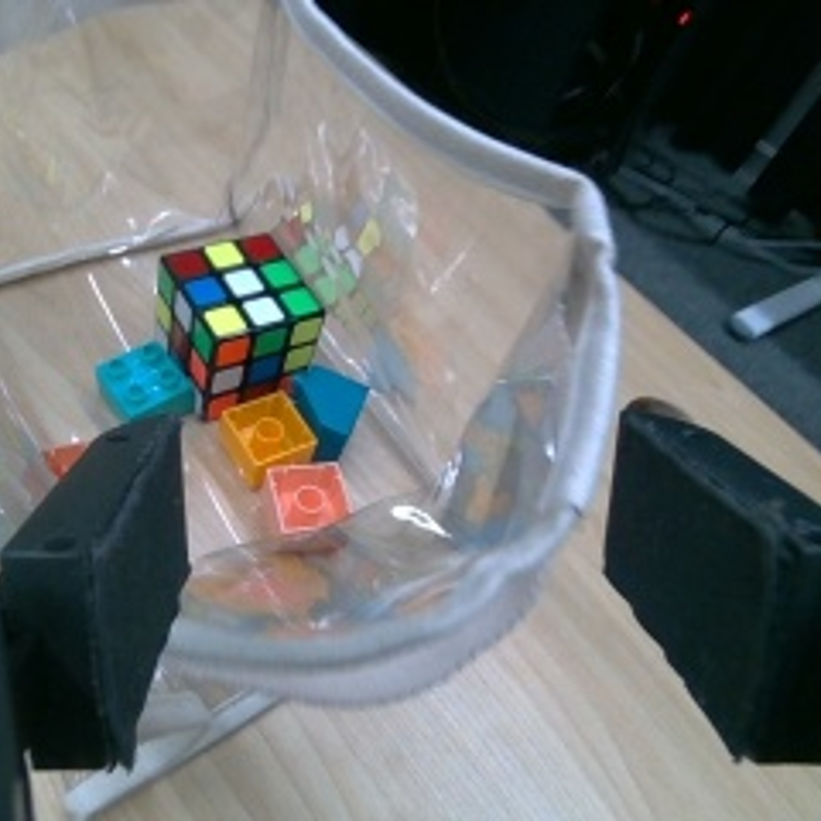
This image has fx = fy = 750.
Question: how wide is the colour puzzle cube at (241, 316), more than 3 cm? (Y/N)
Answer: Y

